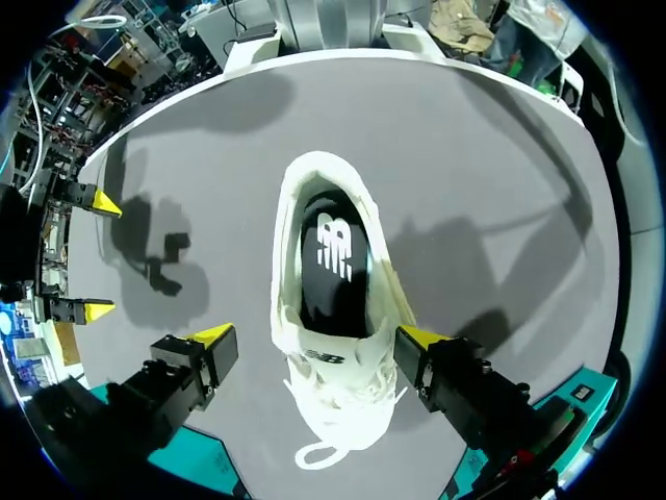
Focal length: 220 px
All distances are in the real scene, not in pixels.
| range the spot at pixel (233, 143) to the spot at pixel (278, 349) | 0.27 m |
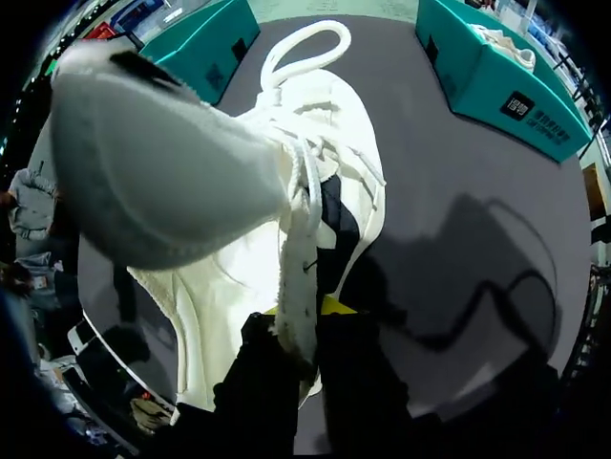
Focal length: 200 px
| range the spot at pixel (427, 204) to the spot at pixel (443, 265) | 0.07 m |
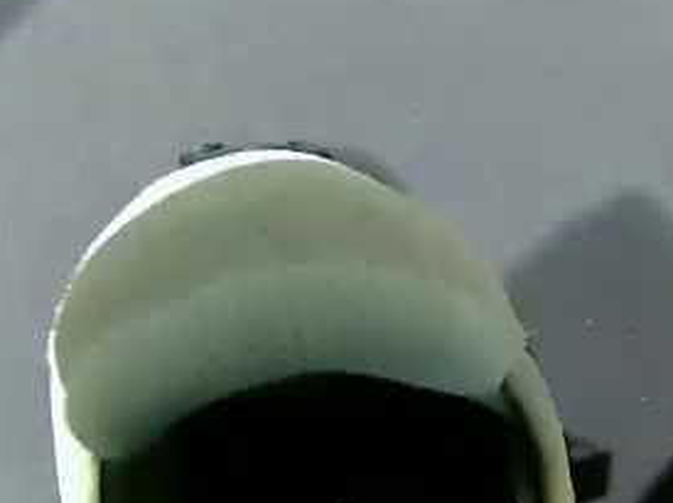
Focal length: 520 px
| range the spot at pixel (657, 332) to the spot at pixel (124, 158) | 0.19 m |
